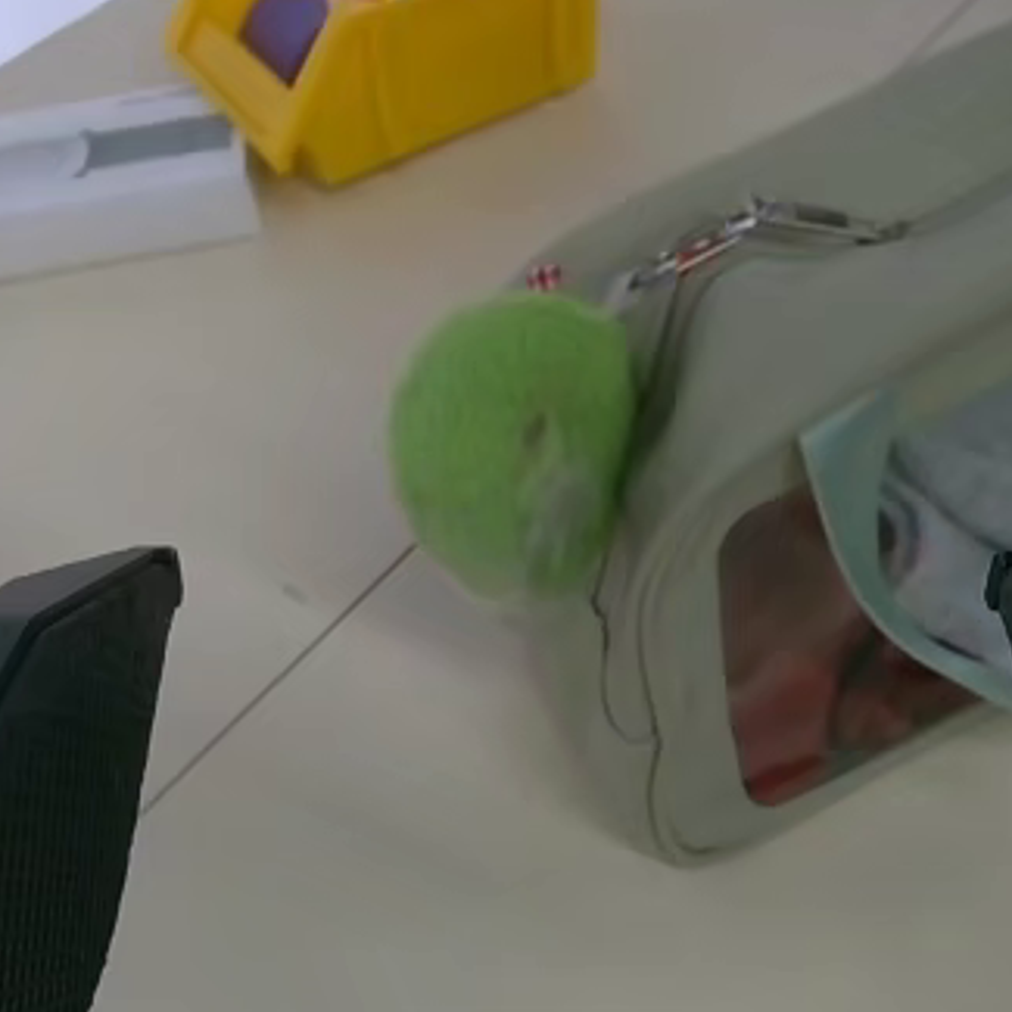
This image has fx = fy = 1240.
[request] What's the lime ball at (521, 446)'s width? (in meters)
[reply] ~0.046 meters
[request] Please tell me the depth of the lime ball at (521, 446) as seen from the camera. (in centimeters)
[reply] ~21.9 centimeters
